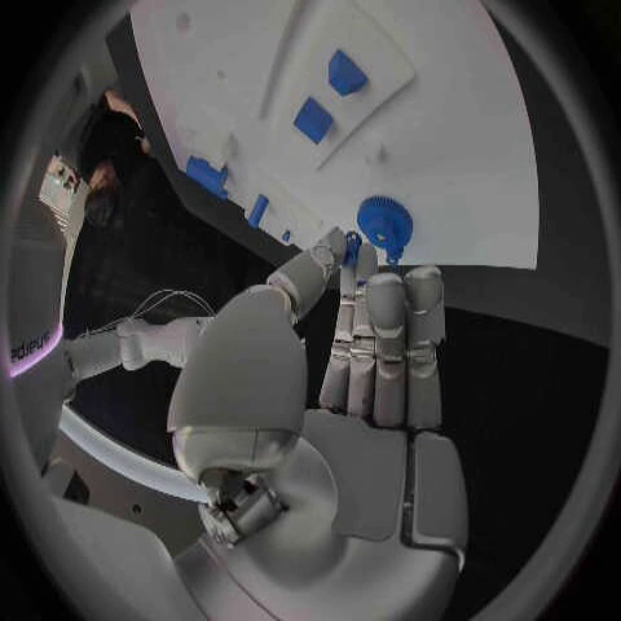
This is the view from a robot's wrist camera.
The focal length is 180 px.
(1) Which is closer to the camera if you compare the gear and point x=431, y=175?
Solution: Point x=431, y=175
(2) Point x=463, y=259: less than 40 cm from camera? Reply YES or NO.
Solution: YES
